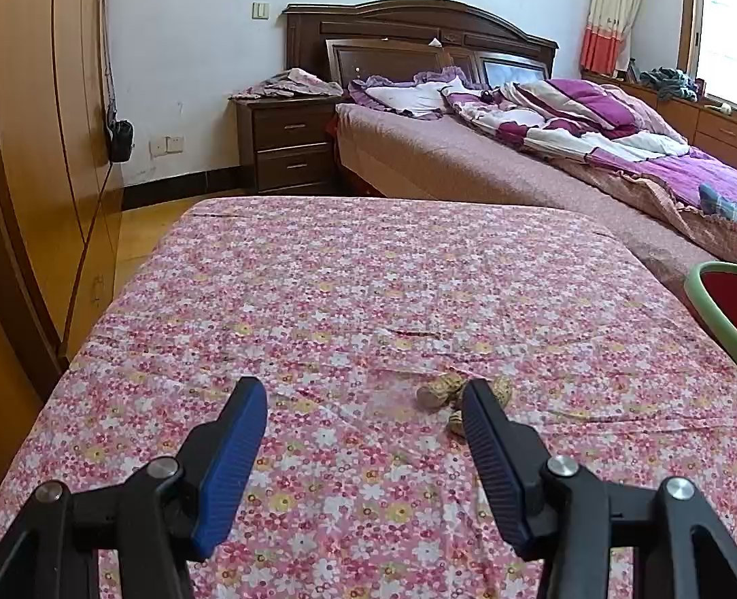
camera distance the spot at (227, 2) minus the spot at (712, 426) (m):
1.37
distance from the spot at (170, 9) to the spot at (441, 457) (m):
2.17
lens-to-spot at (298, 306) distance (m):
0.34
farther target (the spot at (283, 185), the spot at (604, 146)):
spot at (283, 185)
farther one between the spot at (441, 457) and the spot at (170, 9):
spot at (170, 9)
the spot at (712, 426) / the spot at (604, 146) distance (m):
1.45
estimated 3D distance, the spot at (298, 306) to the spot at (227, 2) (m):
2.03
